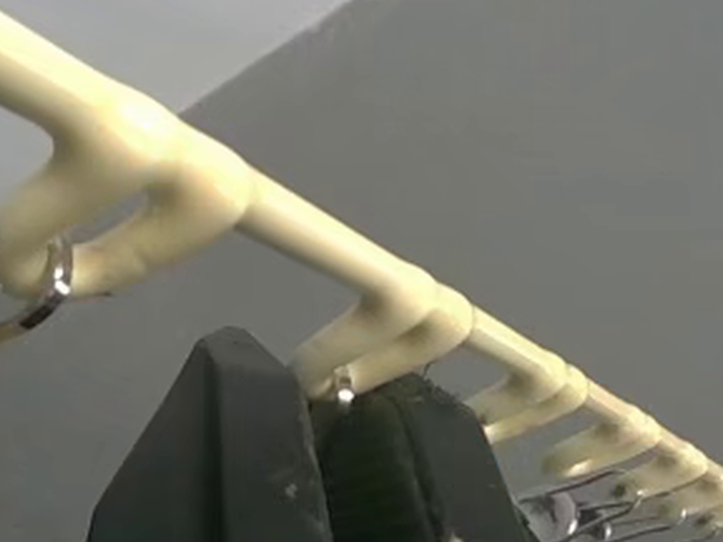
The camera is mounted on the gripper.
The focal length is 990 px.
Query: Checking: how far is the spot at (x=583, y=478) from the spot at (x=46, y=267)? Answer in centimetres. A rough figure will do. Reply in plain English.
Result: Roughly 9cm.
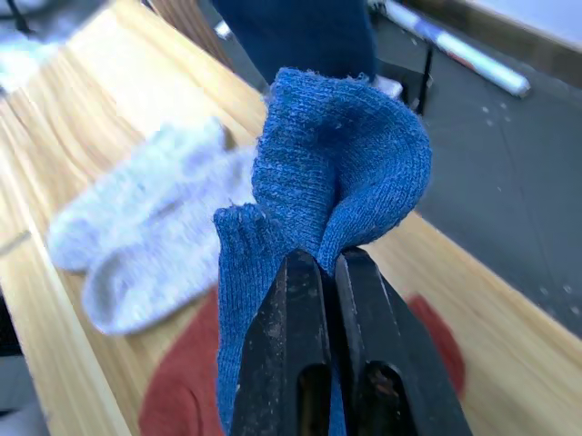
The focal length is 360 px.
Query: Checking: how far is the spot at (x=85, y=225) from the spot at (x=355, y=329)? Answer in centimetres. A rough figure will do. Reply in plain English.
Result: Roughly 30cm.
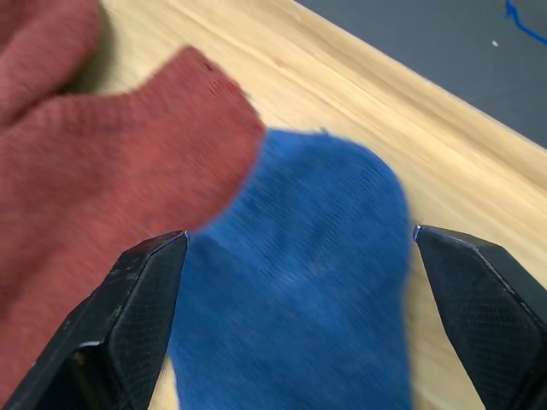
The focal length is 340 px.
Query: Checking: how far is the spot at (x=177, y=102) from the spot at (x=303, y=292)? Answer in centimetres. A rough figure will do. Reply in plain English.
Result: Roughly 8cm.
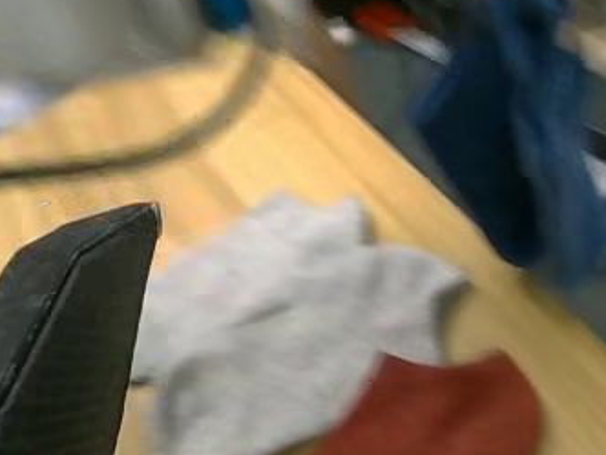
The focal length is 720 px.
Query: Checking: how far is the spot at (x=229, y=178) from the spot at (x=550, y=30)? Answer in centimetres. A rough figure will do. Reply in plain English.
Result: Roughly 28cm.
